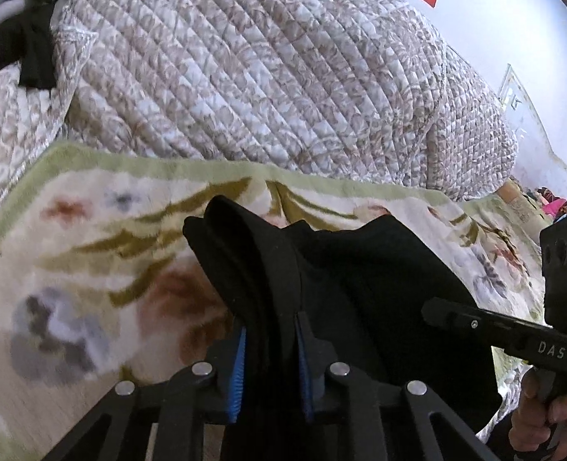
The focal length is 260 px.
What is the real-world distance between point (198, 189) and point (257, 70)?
0.257 m

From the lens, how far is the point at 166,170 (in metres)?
0.371

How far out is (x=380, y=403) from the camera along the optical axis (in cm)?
6.3

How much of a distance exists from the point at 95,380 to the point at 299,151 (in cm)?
48.6

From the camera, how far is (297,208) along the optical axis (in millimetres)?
382

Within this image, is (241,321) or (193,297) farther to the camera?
(193,297)

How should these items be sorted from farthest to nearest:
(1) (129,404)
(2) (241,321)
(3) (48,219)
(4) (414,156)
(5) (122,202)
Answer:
(4) (414,156) → (5) (122,202) → (3) (48,219) → (2) (241,321) → (1) (129,404)

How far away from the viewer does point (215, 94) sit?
40.0cm

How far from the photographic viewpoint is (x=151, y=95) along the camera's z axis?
0.355 metres

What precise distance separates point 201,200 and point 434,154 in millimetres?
613

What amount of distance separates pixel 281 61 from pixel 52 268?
484 mm

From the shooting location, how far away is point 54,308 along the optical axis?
14.3 cm

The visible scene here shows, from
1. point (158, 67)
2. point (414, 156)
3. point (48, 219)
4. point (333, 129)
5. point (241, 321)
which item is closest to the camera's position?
point (241, 321)

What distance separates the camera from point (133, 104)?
1.128 feet

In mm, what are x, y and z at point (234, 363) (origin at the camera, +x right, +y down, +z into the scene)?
(-17, 48, 83)

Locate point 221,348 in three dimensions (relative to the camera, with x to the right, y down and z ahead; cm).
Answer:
(-2.4, 4.7, 9.2)

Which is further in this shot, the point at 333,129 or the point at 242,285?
the point at 333,129

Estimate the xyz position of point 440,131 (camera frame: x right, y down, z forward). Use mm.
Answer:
(414, -267, 550)

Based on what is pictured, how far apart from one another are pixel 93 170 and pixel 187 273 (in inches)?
9.39

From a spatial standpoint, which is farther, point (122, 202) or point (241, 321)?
point (122, 202)

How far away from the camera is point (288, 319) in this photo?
0.113 m

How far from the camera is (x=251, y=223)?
14.0cm

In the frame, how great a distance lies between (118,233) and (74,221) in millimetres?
59
